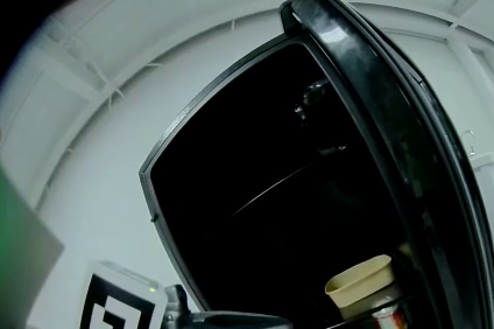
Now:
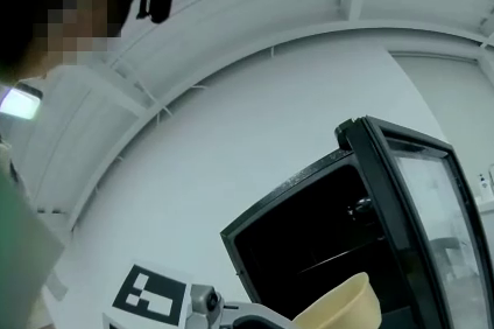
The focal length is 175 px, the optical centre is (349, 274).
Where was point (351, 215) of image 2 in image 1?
[299, 114]
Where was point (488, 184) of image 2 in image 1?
hidden
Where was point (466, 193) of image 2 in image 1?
[446, 119]
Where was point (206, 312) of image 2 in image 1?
moved
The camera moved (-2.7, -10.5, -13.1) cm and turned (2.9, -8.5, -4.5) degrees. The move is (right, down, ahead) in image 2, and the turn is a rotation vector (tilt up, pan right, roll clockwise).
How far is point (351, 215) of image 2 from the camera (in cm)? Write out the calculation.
Match in image 1: (299, 114)
Lens distortion: too large to triangulate
Depth by eye ≈ 34.7 cm
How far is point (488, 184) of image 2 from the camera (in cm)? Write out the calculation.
Match in image 1: hidden, so can't triangulate
Depth by eye ≈ 110.4 cm
